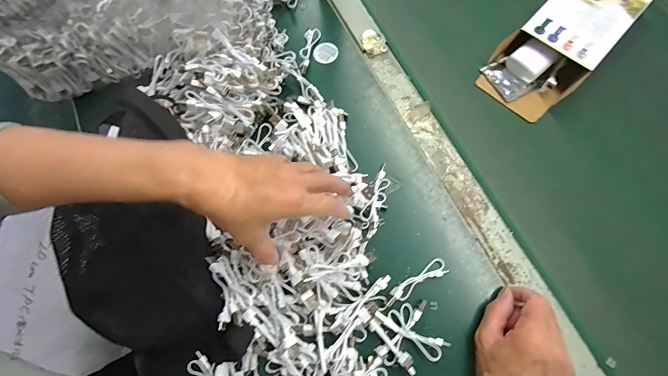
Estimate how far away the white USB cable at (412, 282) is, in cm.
36.5
